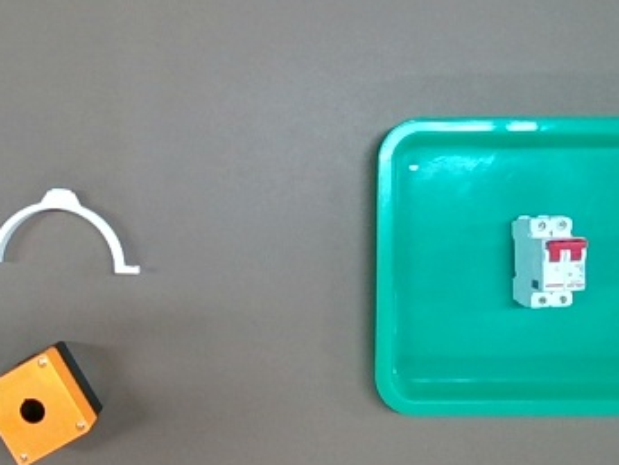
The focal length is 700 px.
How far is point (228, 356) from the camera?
2.105 feet

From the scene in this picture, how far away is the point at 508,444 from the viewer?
26.37 inches

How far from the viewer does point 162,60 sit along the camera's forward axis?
2.054ft

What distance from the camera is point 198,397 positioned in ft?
2.099

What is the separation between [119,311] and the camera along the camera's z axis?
0.630 m

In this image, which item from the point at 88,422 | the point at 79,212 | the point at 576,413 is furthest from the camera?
the point at 576,413

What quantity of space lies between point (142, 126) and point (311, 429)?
323mm

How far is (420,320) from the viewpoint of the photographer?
659 mm

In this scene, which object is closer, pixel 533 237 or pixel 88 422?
pixel 88 422

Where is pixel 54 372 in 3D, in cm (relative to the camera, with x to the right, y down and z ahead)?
(-21.6, 11.9, 56.3)

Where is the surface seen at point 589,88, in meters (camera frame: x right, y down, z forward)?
(0.249, -0.128, 0.666)

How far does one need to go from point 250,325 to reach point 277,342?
29 millimetres

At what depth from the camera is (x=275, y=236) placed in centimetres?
64.2

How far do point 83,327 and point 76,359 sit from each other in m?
0.032

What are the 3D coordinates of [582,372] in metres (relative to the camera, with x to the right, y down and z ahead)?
(0.252, 0.131, 0.674)

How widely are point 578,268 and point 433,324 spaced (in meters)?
0.133

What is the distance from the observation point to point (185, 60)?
628mm

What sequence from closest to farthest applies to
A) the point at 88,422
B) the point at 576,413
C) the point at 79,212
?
the point at 88,422 < the point at 79,212 < the point at 576,413

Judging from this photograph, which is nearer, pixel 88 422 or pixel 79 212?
pixel 88 422

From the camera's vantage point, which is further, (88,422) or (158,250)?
(158,250)

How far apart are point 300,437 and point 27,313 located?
28.2 cm

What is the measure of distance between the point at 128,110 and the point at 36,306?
0.201 m

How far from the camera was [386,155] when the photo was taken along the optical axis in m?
0.622
